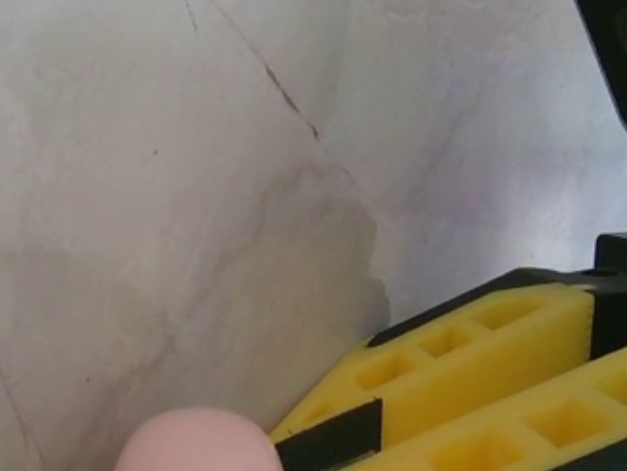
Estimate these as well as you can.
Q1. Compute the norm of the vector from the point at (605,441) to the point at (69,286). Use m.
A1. The distance is about 0.065m.

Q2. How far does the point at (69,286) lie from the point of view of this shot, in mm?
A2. Somewhere near 87mm.

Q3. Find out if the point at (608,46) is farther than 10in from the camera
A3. no

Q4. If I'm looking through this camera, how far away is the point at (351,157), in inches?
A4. I'd estimate 5.3in.

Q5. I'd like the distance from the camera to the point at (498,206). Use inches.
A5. I'd say 7.5in.

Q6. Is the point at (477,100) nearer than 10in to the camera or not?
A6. yes

